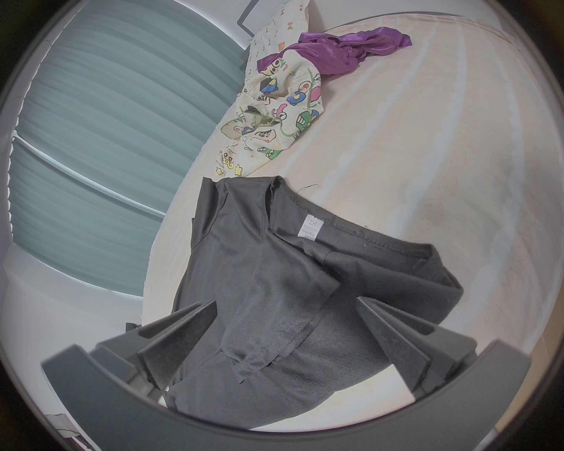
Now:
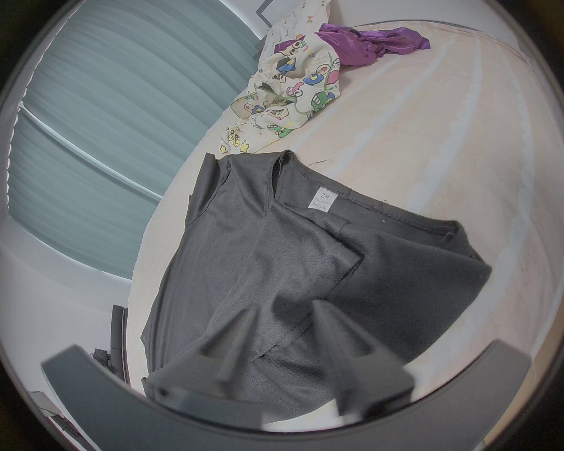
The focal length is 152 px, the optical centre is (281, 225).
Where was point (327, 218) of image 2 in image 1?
[314, 247]
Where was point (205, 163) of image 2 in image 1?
[204, 187]
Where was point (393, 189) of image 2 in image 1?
[374, 214]
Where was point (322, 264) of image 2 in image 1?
[310, 289]
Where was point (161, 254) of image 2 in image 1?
[171, 273]
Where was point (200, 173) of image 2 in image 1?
[200, 197]
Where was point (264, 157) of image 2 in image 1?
[257, 181]
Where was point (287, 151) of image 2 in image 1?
[277, 177]
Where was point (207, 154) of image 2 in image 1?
[204, 178]
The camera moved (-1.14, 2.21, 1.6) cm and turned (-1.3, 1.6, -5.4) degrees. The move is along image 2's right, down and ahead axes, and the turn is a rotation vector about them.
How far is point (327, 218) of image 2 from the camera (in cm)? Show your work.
In image 1: (314, 247)
Lens distortion: small
Without the rotation = (314, 247) rotated by (1.3, -1.6, 5.4) degrees = (307, 246)
Shift in y = 246 - 218 = 28 px
Pixels from centre = 246 - 225 = 21 px
Depth = (focal length * move down - pixels from centre * move ahead) / shift = (152 * 2.21 - 21 * 1.6) / 28 = (335.92 - 33.6) / 28 = 302.32 / 28 = 10.8 cm
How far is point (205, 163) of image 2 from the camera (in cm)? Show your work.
In image 1: (204, 187)
Lens distortion: too large to triangulate
Depth by eye: about 28.0 cm
